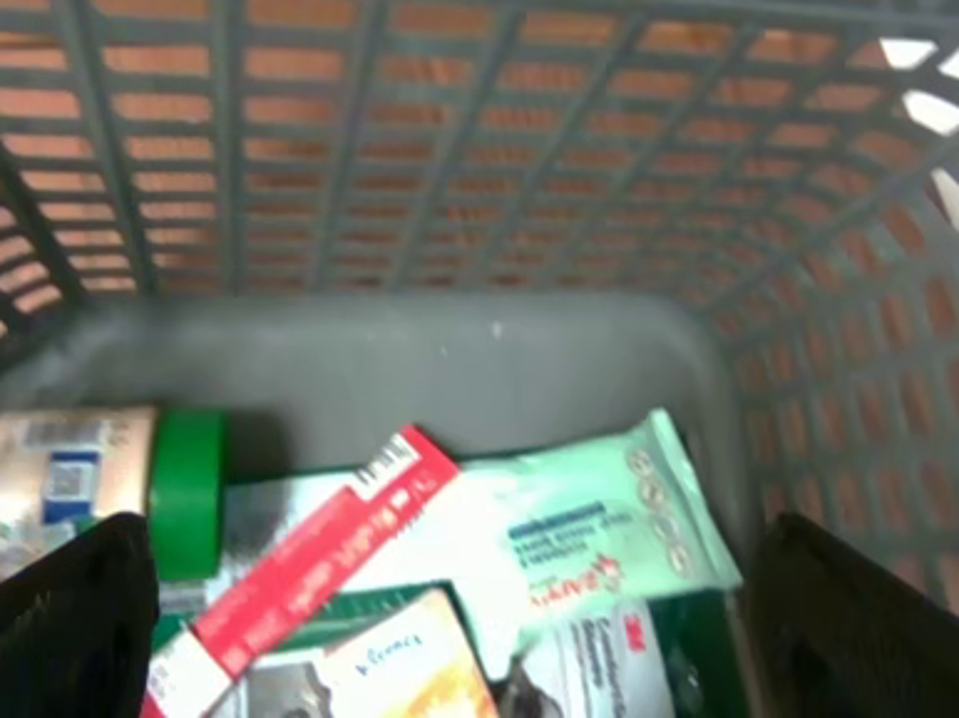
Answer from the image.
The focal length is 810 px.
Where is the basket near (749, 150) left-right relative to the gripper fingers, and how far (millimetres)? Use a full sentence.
The left/right displacement of the basket relative to the tool tip is 110 millimeters to the right.
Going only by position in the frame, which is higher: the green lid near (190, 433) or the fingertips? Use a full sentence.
The green lid near (190, 433) is higher in the frame.
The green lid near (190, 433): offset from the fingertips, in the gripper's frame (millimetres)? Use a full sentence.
Go 97 millimeters to the left, 114 millimeters down and 172 millimeters forward.
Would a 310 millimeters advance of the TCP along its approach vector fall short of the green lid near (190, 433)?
nope
